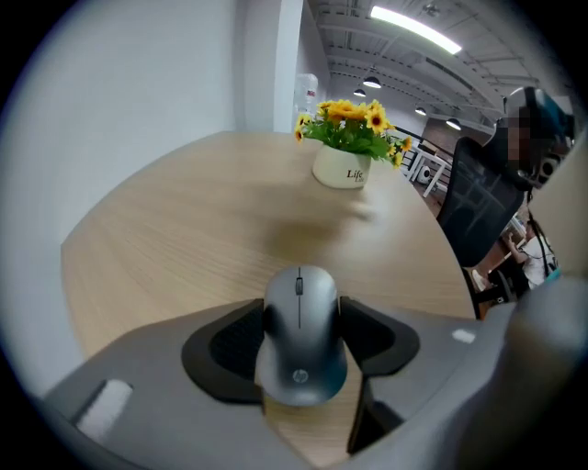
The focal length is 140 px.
nearer item, the computer mouse seen at (301, 344) vs the desk seen at (175, 229): The computer mouse
measured depth of the sunflower pot seen at (342, 167): 25 cm
the spot at (261, 178) range from camera: 29 cm
measured depth of the spot at (208, 205): 22 cm
